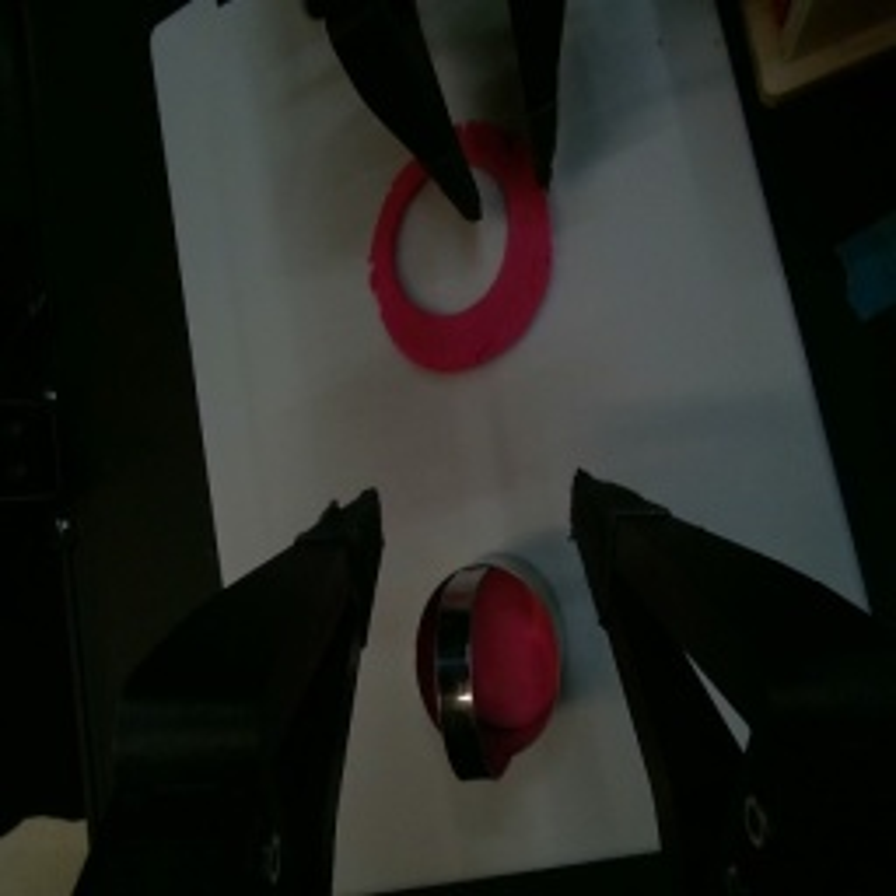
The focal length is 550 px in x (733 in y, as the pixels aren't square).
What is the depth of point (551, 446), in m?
0.22
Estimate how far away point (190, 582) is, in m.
0.27
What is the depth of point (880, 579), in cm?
17.9
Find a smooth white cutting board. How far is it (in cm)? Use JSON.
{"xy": [659, 358], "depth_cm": 20.5}
